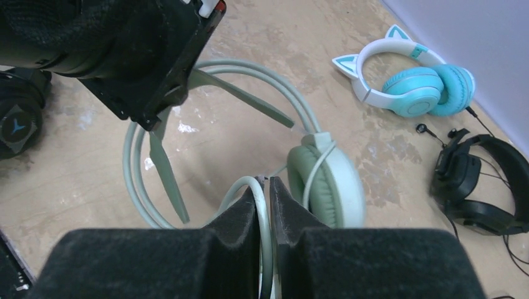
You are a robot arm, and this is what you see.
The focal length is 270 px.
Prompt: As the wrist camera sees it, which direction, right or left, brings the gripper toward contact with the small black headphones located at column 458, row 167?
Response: Right.

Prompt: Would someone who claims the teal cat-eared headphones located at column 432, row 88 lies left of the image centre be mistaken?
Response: Yes.

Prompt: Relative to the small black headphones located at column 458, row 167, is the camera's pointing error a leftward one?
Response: Yes.

